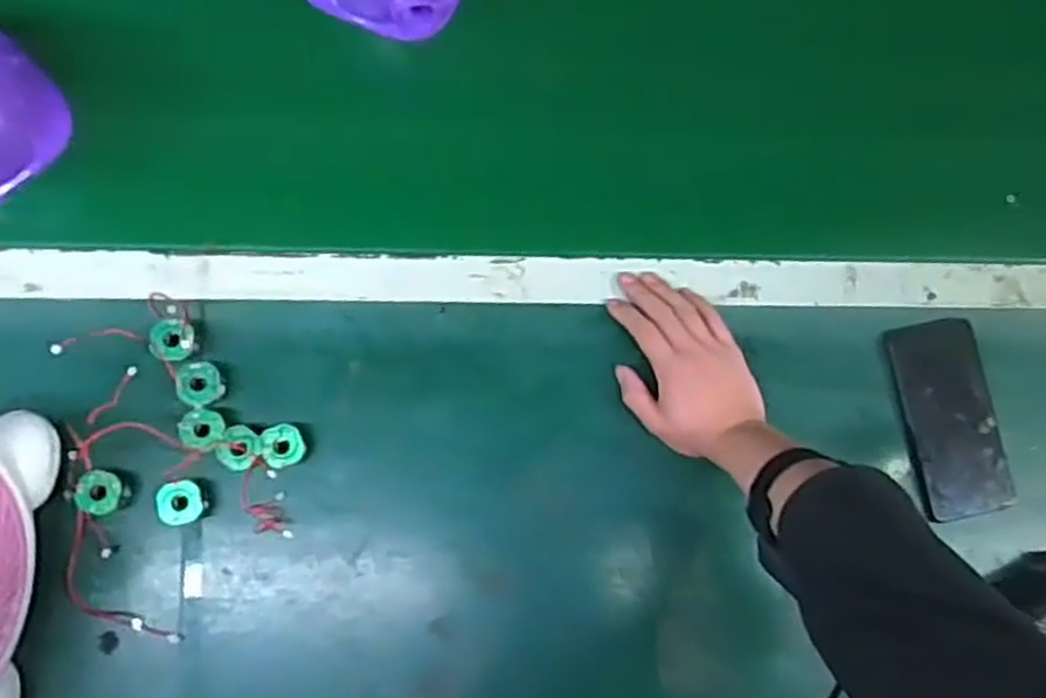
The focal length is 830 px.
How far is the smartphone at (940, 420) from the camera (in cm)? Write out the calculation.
Edge pixels: (924, 322), (974, 518)
True size parallel to the image plane ≈ 16.9 cm
Apparent size = √((974 − 924)² + (518 − 322)²) = 202 px
Distance from the camera = focal length × true size ÷ apparent size = 830 × 16.9 ÷ 202 = 69.4 cm
